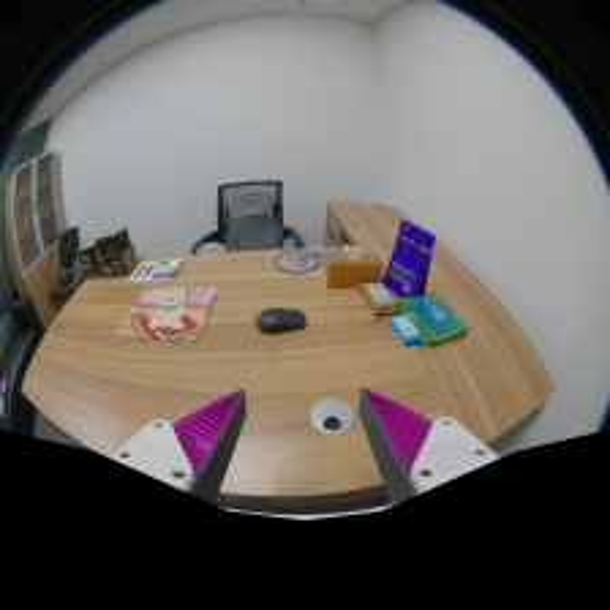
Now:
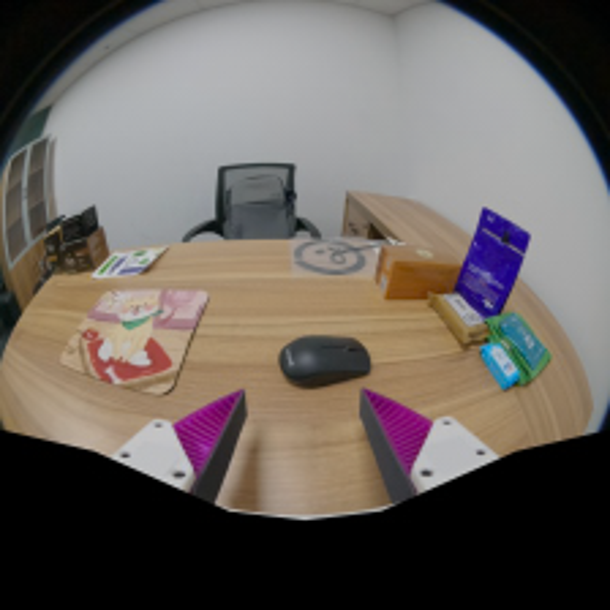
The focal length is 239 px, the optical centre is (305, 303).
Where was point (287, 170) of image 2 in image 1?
[275, 186]
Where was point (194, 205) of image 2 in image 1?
[197, 219]
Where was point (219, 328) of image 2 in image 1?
[224, 307]
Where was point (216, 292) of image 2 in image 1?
[222, 287]
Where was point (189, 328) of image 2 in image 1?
[206, 307]
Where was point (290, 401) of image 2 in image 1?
[260, 340]
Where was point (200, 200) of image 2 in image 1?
[202, 212]
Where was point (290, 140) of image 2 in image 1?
[278, 157]
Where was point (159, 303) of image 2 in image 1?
[186, 295]
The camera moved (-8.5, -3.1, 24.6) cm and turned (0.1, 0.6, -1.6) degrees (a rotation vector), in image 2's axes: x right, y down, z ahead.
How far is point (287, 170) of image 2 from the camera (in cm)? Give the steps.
Same point in image 1: (275, 186)
Lens distortion: too large to triangulate
Depth ≈ 111.2 cm
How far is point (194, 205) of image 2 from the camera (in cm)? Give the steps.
Same point in image 1: (197, 219)
Lens distortion: too large to triangulate
Depth ≈ 149.7 cm
